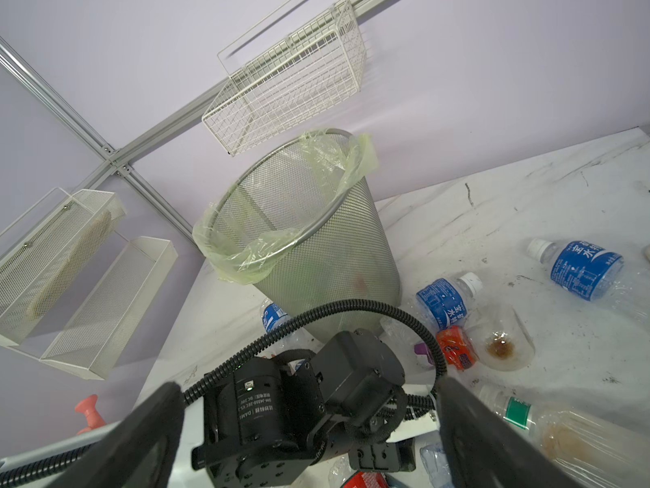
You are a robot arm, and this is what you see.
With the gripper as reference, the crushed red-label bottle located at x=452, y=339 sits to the right.
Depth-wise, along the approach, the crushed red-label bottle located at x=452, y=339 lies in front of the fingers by 21 centimeters.
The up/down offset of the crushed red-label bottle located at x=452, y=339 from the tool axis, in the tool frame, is 20 centimeters down.
